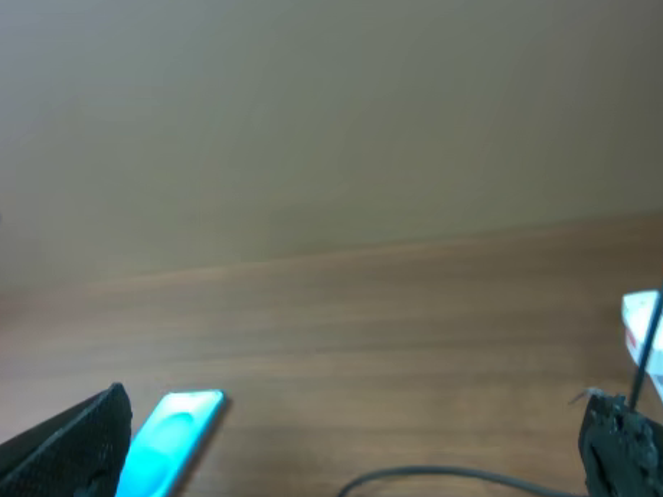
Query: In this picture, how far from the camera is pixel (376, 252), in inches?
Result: 25.2
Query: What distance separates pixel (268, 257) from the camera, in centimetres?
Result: 71.8
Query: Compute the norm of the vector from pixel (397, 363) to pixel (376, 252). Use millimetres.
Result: 237
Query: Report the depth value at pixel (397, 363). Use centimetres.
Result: 42.6
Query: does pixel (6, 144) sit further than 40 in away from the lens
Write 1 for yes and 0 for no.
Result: 0
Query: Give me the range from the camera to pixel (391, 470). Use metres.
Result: 0.325
